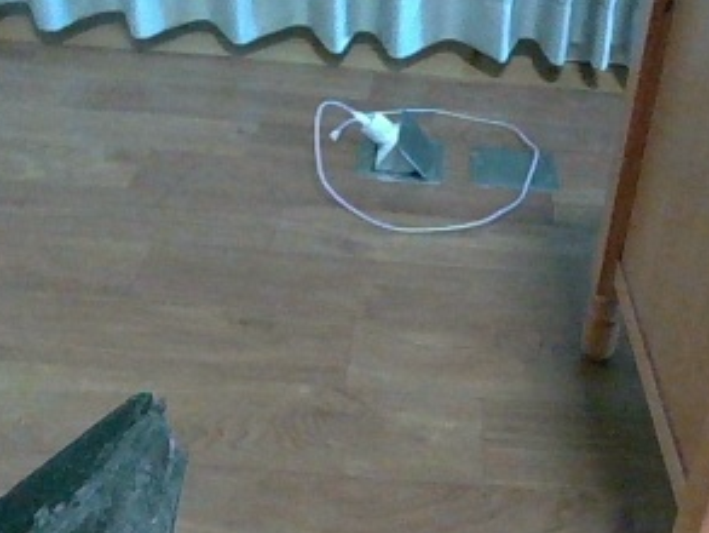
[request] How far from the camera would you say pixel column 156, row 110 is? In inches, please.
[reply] about 56.9 in
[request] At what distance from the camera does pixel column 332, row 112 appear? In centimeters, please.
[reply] about 146.4 cm
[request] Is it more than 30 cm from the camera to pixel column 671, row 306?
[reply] yes
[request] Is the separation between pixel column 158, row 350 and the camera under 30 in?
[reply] no
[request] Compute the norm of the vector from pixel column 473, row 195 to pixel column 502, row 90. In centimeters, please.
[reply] about 36.8 cm
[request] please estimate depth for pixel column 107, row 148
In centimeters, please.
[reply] about 133.7 cm
